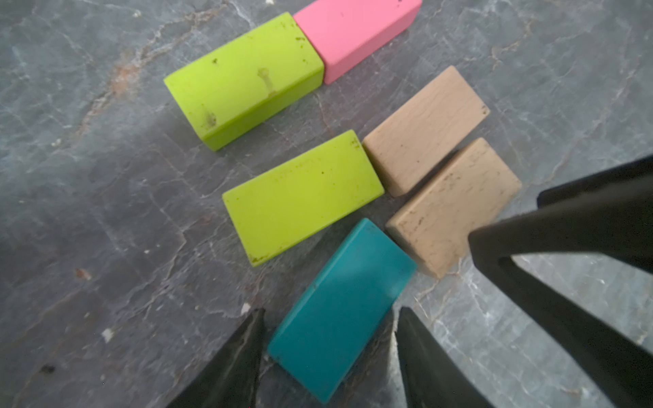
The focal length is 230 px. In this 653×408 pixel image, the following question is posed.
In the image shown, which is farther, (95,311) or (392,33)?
(392,33)

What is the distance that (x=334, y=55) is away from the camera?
0.335 ft

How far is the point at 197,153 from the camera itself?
0.103 m

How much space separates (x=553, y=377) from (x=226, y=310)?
0.512 ft

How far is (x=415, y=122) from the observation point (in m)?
0.103

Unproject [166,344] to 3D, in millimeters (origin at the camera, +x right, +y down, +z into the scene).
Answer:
(-65, 55, 91)

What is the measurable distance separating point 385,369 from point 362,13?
152 millimetres

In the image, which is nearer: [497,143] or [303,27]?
[303,27]

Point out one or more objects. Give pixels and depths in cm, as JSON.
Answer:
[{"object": "teal block", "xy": [348, 293], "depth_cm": 9.0}]

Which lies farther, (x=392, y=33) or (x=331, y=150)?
(x=392, y=33)

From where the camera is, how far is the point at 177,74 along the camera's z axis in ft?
0.304

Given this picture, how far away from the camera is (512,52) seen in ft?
0.439

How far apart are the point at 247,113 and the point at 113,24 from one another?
8.0 centimetres

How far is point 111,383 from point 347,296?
0.096m

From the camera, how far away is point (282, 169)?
92 mm

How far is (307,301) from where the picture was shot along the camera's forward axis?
87mm

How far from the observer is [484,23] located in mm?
134

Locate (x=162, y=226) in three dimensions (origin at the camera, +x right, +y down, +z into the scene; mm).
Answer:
(-71, 12, 97)
